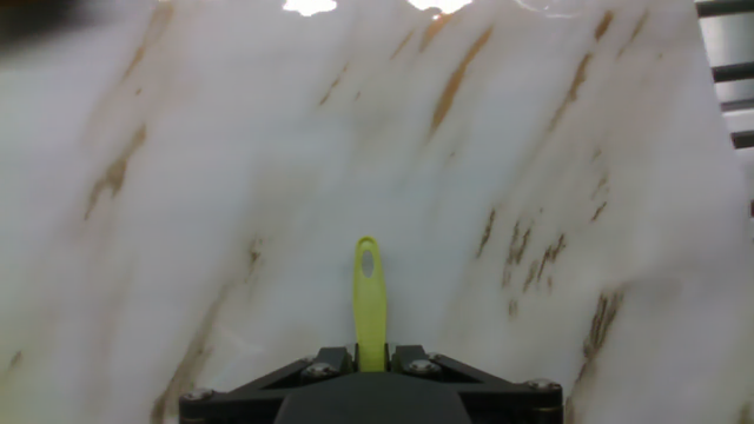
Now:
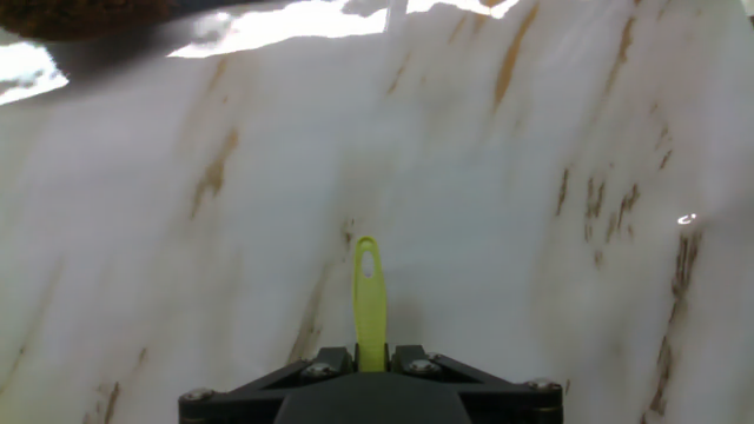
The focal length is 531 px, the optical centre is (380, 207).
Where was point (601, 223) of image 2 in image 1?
[521, 270]
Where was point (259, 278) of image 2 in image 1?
[152, 289]
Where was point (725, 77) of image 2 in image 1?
[676, 131]
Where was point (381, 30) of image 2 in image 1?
[321, 34]
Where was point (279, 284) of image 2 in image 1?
[173, 298]
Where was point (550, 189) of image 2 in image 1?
[475, 229]
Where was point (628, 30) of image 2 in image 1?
[583, 68]
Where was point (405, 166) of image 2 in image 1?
[326, 187]
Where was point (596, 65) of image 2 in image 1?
[543, 102]
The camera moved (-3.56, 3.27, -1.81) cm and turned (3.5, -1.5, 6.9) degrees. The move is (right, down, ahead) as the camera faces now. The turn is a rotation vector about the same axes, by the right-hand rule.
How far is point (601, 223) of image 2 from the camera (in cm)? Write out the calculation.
Same point in image 1: (521, 270)
Lens distortion: small
With the camera's turn undone = (521, 270) rotated by (-3.5, 1.5, -6.9) degrees = (546, 285)
Parallax in y = 285 − 223 = 62 px
Pixels from centre = 285 − 207 = 78 px
Depth = (focal length × move down − pixels from centre × move ahead) / parallax = (531 × 3.27 − 78 × (-1.81)) / 62 = (1736.37 − (-141.18)) / 62 = 1877.55 / 62 = 30.3 cm
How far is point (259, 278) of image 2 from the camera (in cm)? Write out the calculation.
Same point in image 1: (152, 289)
Lens distortion: small
With the camera's turn undone = (152, 289) rotated by (-3.5, 1.5, -6.9) degrees = (179, 348)
Parallax in x = 179 − 259 = -80 px
Pixels from centre = 179 − 380 = -201 px
Depth = (focal length × move right − pixels from centre × move ahead) / parallax = (531 × (-3.56) − (-201) × (-1.81)) / (-80) = (-1890.36 − 363.81) / (-80) = -2254.17 / (-80) = 28.2 cm
